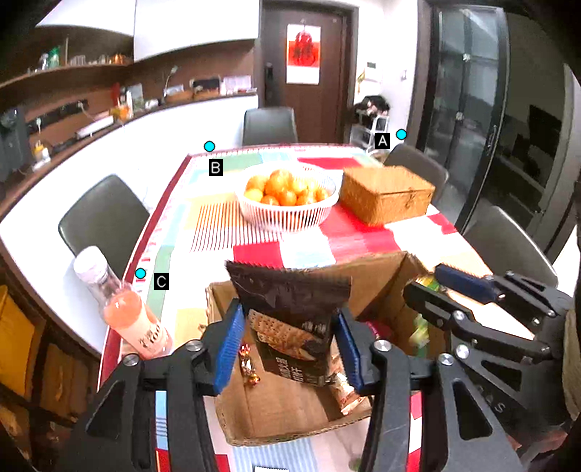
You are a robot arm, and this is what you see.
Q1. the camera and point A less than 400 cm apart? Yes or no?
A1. yes

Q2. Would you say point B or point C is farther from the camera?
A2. point B

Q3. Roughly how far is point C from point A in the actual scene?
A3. 212.7 cm

